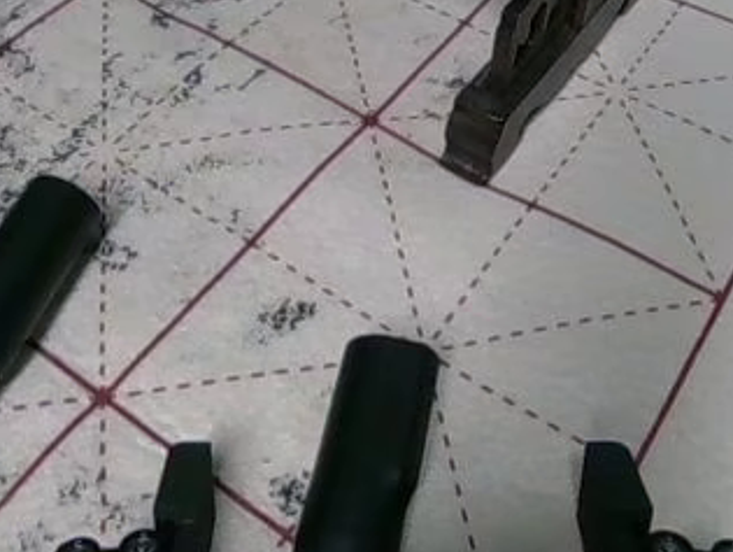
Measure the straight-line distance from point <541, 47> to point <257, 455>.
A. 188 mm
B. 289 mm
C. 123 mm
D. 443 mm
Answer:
C
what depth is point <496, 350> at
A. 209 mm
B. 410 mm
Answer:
A
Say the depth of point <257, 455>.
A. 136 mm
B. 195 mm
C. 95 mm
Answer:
B
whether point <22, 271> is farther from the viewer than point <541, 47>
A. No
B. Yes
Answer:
A
